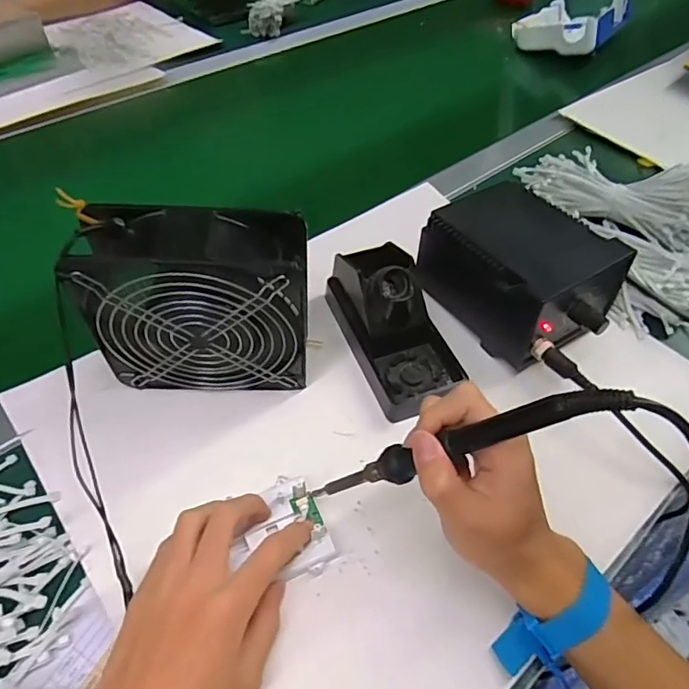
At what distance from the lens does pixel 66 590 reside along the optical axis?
0.322 metres

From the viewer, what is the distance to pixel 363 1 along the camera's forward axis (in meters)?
0.926

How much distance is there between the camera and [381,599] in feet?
1.097

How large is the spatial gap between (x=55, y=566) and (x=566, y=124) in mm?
745

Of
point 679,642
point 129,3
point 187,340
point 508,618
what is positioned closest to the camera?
point 508,618

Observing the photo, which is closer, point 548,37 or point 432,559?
point 432,559

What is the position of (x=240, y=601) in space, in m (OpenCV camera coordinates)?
(-0.054, 0.134, 0.269)

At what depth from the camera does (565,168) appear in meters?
0.556

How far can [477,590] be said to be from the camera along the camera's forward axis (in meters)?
0.334

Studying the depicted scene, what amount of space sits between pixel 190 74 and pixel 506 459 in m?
0.740

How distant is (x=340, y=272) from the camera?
47.4 centimetres

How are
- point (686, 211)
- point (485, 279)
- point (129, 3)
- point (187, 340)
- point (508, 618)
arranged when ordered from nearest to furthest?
1. point (508, 618)
2. point (187, 340)
3. point (485, 279)
4. point (686, 211)
5. point (129, 3)

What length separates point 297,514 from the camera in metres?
0.353

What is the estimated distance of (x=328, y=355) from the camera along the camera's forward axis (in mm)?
448

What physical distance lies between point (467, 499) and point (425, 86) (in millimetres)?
969

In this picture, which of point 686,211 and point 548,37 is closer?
point 686,211

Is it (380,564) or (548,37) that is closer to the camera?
(380,564)

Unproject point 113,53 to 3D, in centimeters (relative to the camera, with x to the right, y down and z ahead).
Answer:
(-34.4, -43.3, 75.3)

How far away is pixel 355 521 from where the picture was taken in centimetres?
36.4

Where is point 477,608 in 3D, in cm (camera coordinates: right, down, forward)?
(8.5, 16.9, 32.9)

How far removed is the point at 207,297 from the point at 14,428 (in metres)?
0.198

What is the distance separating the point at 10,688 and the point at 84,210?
282mm

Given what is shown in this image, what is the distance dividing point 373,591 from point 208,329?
0.206 m
